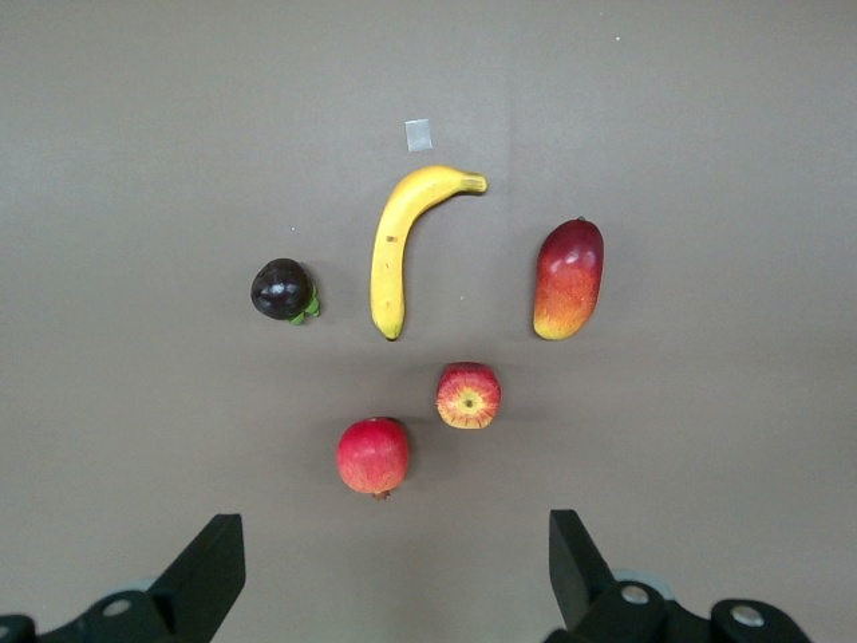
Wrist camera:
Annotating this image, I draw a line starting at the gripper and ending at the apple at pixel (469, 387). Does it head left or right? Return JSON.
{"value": "right"}
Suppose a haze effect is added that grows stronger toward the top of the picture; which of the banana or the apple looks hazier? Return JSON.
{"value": "the banana"}
